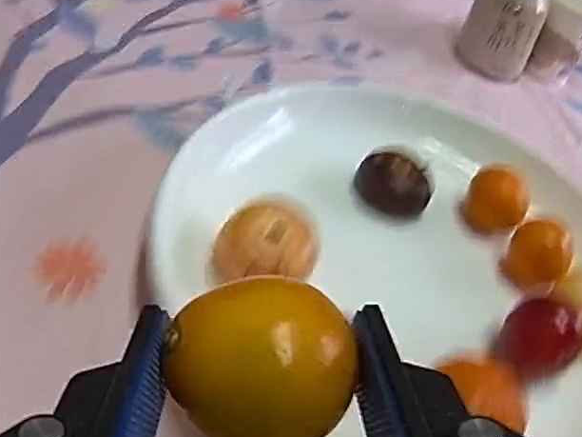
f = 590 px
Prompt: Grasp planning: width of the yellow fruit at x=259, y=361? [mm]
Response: Around 35 mm

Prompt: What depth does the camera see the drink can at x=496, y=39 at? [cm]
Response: Around 45.8 cm

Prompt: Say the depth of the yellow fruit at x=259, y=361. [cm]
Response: Around 10.1 cm

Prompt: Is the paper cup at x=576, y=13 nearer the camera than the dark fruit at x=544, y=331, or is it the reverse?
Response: The dark fruit

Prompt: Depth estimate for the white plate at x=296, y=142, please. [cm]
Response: Around 31.9 cm

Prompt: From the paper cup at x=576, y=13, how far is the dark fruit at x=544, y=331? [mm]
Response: Around 350 mm

